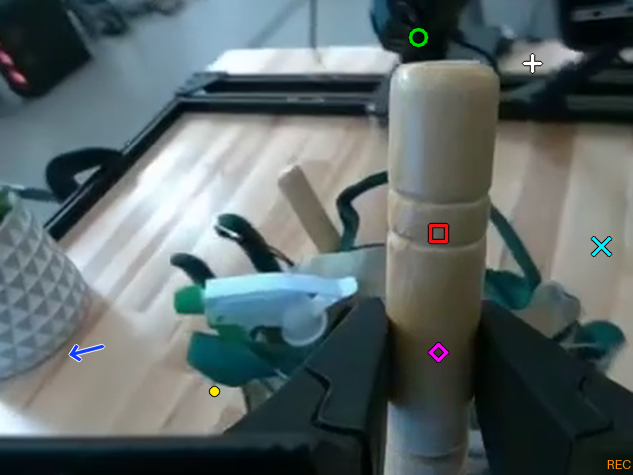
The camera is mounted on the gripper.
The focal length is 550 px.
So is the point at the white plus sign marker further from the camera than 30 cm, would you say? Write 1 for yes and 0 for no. 1
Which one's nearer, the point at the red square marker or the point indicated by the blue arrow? The point at the red square marker
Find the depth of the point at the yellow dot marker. 45.9 cm
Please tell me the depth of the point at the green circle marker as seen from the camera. 54.4 cm
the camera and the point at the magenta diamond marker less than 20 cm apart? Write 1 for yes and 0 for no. 1
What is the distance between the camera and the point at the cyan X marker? 44.9 cm
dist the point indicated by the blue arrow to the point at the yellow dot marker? 16.5 cm
